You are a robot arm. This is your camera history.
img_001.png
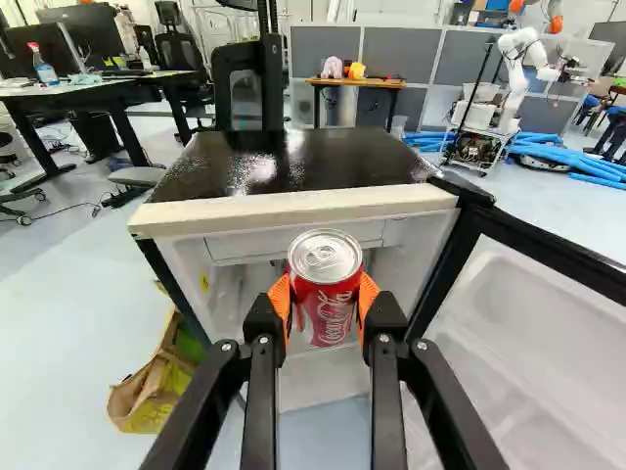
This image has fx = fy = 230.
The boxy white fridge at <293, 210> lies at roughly 30.9 centimetres from the camera.
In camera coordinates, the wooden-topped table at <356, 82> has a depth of 237.3 centimetres.
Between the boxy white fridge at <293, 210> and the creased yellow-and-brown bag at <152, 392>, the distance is 70.0 centimetres.
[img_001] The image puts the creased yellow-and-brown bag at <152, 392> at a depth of 63.2 centimetres.
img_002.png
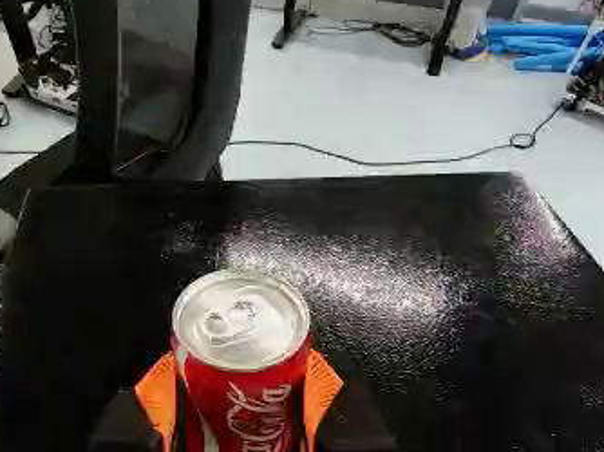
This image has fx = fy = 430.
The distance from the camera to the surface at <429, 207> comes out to 41.4 centimetres.
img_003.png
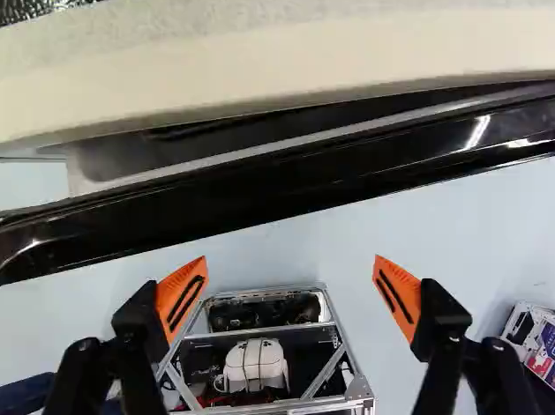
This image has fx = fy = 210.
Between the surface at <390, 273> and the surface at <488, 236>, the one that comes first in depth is the surface at <390, 273>.
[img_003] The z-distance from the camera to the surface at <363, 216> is 94.2 centimetres.
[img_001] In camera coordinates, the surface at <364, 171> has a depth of 40.7 centimetres.
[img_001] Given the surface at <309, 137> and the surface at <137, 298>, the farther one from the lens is the surface at <137, 298>.
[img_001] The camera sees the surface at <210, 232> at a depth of 29.8 centimetres.
